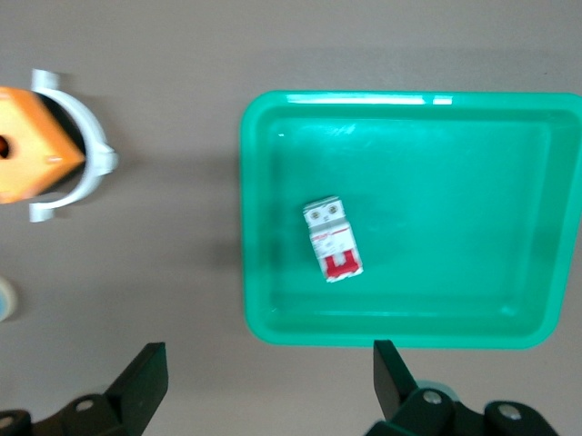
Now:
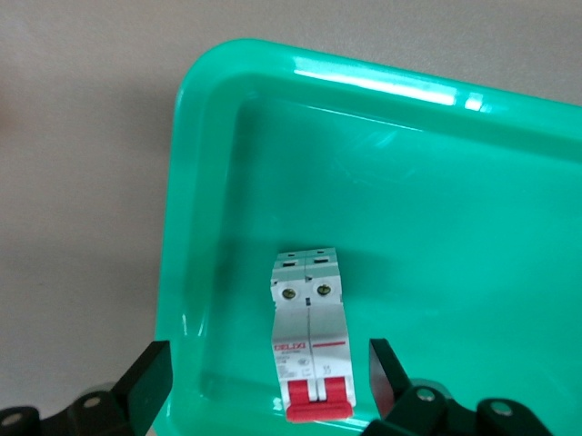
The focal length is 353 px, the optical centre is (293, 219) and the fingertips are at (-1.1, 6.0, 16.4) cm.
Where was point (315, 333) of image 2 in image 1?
[332, 228]
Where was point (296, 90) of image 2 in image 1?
[298, 111]
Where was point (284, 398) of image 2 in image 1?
[323, 268]
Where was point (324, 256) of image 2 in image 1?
[330, 197]
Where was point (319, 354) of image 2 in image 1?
[336, 238]
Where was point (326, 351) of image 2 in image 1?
[339, 235]
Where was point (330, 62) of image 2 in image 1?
[313, 94]
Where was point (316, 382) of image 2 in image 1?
[338, 255]
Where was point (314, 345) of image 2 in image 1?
[333, 233]
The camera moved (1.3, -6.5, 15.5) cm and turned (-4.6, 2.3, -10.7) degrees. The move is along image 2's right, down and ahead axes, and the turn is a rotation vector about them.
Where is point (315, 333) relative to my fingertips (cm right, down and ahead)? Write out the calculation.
Match in image 1: (332, 228)
Lens distortion: small
Without the rotation = (332, 228) rotated by (4.6, -2.3, 10.7) degrees = (318, 206)
Disparity in y = 206 - 333 = -127 px
Pixels from centre = 206 - 219 = -13 px
Depth = (focal length * move down - pixels from centre * move ahead) / disparity = (353 * (-6.5) - (-13) * 15.5) / (-127) = (-2294.5 - (-201.5)) / (-127) = -2093 / (-127) = 16.5 cm
Right of the camera = (x - centre x) * depth / focal length = (315 - 293) * 16.5 / 353 = 1.0 cm
Down from the camera = (y - centre y) * depth / focal length = (333 - 219) * 16.5 / 353 = 5.3 cm
From the fingertips = (right, down, depth) - fingertips = (1.0, 5.3, 16.5) - (-1.1, 6.0, 16.4) = (2.1, -0.7, 0.1) cm
Between the fingers? maybe
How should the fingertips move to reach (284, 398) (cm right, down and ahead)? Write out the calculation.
Match in image 1: (323, 268)
Lens distortion: small
Without the rotation = (323, 268) rotated by (4.6, -2.3, 10.7) degrees = (302, 243)
Disparity in y = 243 - 398 = -155 px
Pixels from centre = 243 - 219 = 24 px
Depth = (focal length * move down - pixels from centre * move ahead) / disparity = (353 * (-6.5) - 24 * 15.5) / (-155) = (-2294.5 - 372) / (-155) = -2666.5 / (-155) = 17.2 cm
Right of the camera = (x - centre x) * depth / focal length = (284 - 293) * 17.2 / 353 = -0.4 cm
Down from the camera = (y - centre y) * depth / focal length = (398 - 219) * 17.2 / 353 = 8.7 cm
From the fingertips = (right, down, depth) - fingertips = (-0.4, 8.7, 17.2) - (-1.1, 6.0, 16.4) = (0.7, 2.7, 0.8) cm
Between the fingers? no
